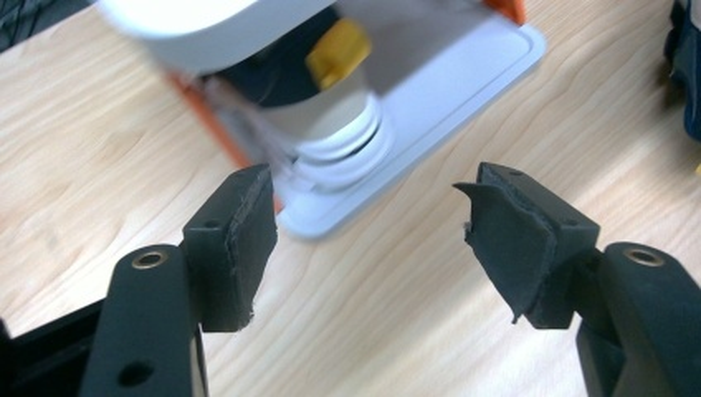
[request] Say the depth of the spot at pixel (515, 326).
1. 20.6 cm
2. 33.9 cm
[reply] 1. 20.6 cm
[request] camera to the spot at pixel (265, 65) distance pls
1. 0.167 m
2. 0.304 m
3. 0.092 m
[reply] 1. 0.167 m
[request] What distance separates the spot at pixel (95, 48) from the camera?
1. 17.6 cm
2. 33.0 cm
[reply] 2. 33.0 cm
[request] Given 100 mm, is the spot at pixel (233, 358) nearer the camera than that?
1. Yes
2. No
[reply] 2. No
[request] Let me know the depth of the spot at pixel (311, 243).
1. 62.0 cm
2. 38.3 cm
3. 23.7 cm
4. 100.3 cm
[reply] 3. 23.7 cm
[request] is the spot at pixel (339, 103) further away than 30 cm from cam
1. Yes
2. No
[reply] 2. No
